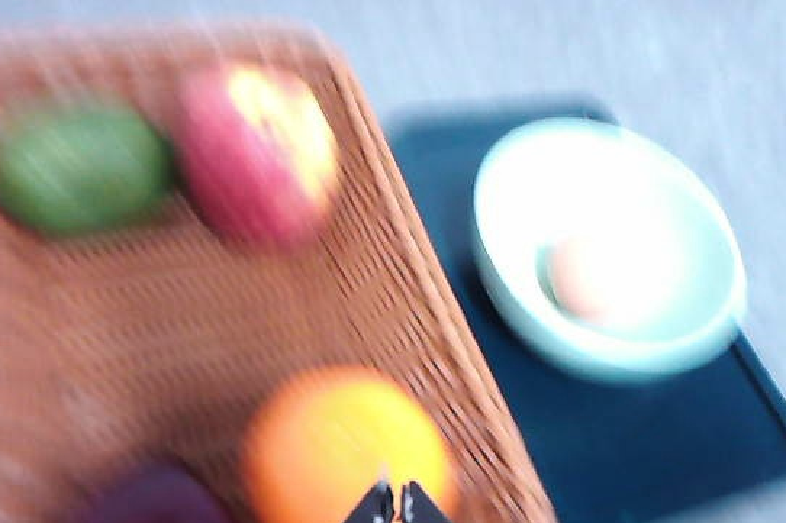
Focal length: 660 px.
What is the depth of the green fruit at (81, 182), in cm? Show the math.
Actual size ≈ 5.7 cm
Opposite edges: (72, 102), (87, 234)
Apparent size = √((87 − 72)² + (234 − 102)²) = 133 px
Distance = focal length × actual size / apparent size = 660 × 5.7 / 133 = 28.3 cm
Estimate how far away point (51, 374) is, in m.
0.279
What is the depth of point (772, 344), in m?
0.395
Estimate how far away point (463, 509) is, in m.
0.263
